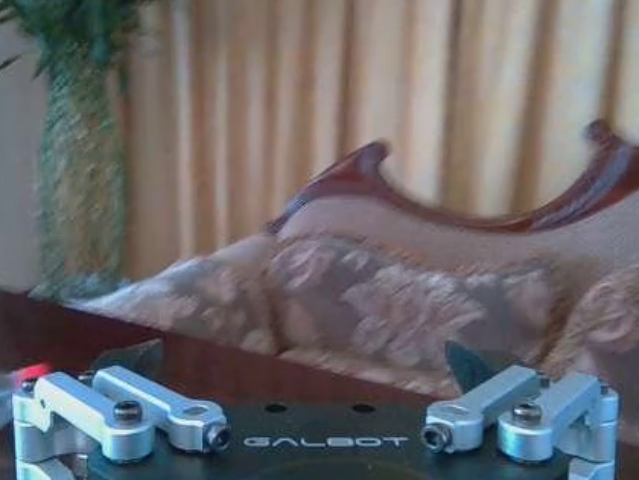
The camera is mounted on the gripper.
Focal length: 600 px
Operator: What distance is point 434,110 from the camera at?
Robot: 2.10 m
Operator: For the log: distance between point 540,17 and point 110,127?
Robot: 1.47 m
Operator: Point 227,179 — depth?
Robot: 2.48 m
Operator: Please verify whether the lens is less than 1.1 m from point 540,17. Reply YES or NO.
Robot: NO
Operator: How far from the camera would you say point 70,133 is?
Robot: 1.90 m
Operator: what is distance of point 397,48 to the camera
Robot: 2.14 m
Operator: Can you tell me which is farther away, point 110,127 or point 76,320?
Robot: Point 110,127
